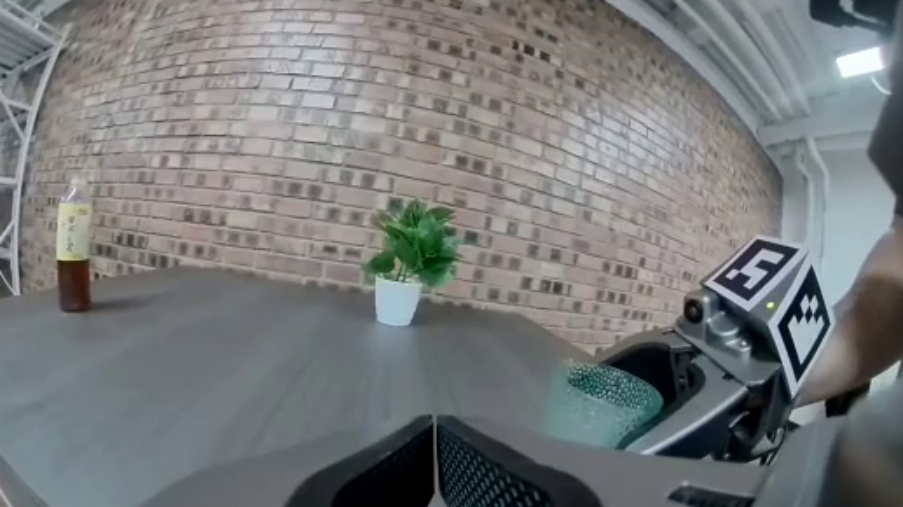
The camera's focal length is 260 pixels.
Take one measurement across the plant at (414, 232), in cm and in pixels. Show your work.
Actual size ≈ 16.9 cm
Edge pixels: (407, 278), (420, 202)
Size in pixels = √((420 - 407)² + (278 - 202)²) = 77 px
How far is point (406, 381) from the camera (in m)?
0.330
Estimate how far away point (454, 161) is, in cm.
82.1
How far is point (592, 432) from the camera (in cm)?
12.1
